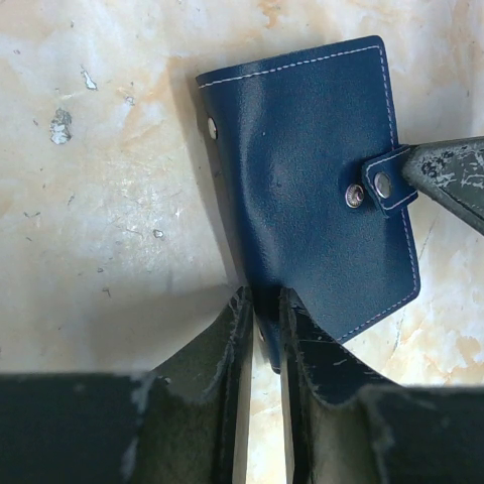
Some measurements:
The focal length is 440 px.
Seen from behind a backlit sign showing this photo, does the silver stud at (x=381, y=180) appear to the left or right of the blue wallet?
left
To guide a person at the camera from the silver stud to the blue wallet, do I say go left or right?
left
